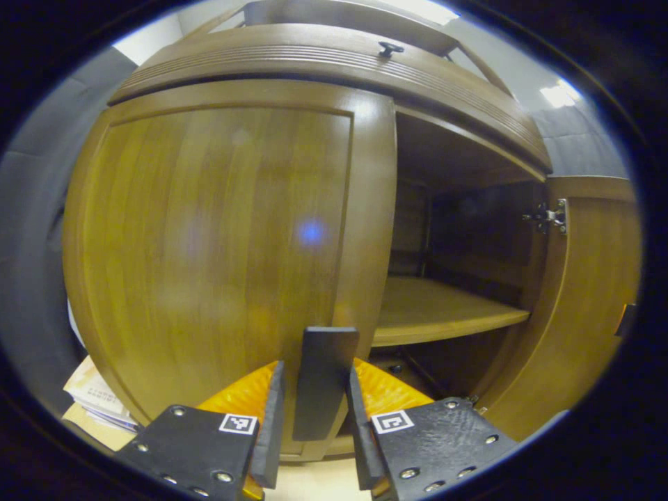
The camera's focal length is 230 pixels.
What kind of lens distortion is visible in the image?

Strong fisheye curvature with dark corners

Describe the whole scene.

A two-jawed gripper with black and orange fingers is in front of a brown wooden cabinet, with a flat black bar between its fingers. The cabinet's left door is closed, while the right door is open, showing an empty-looking shelf inside. A drawer with a dark knob is above the doors, and a stack of papers or booklets sits at the lower left.

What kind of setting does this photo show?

It is an indoor space with a wooden cabinet standing in front of dark grey drapes or covering.

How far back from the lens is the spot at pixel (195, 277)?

The z-distance from the camera to the spot at pixel (195, 277) is 102 mm.

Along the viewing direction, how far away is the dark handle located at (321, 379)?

Relative to the camera, the dark handle located at (321, 379) sits at a depth of 104 mm.

